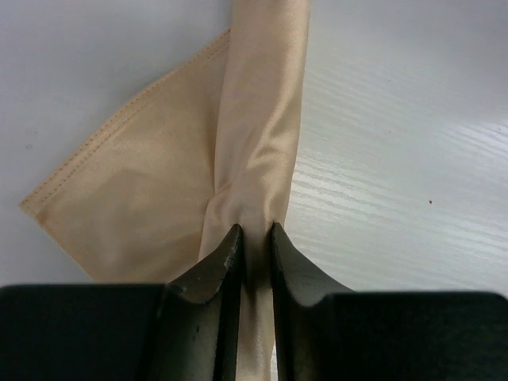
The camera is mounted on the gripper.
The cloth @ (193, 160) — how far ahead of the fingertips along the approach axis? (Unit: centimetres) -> 3.9 centimetres or so.
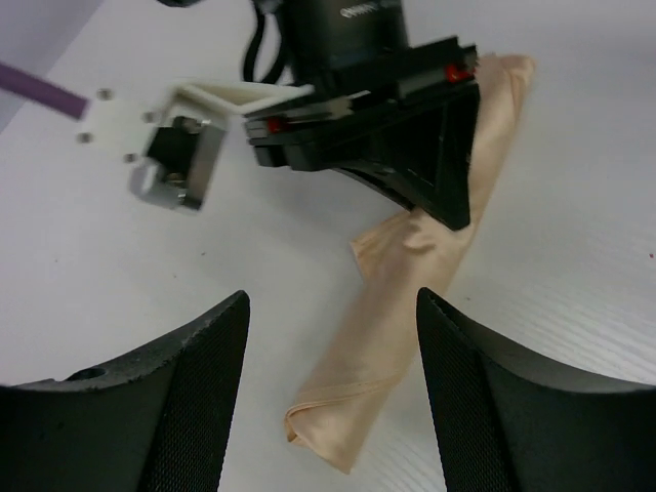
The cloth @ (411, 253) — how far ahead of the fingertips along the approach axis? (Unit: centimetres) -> 6.1 centimetres or so.
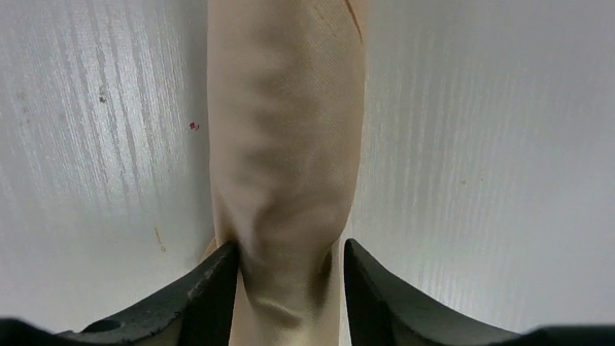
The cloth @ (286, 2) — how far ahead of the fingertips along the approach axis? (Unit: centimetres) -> 2.3 centimetres or so.
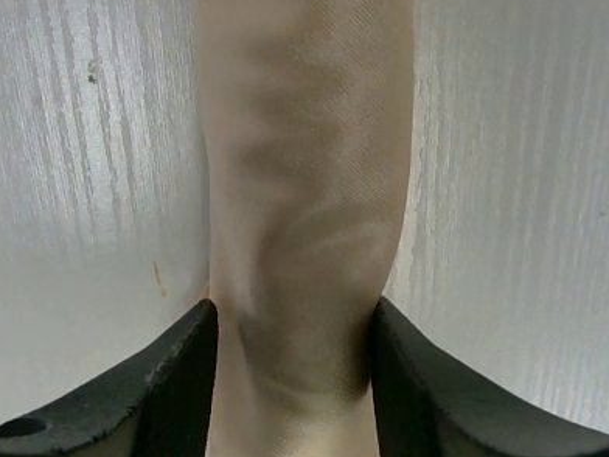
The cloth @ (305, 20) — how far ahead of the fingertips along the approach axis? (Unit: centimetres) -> 2.0 centimetres or so.
